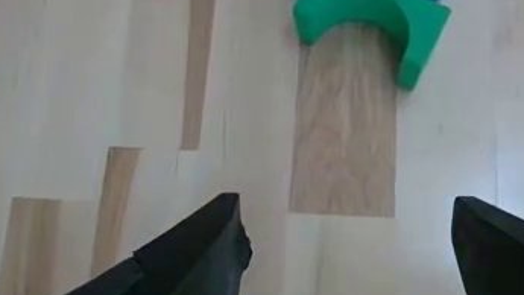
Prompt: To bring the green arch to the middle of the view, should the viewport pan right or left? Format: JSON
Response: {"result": "right"}

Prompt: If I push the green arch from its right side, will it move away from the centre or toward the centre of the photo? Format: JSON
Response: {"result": "toward the centre"}

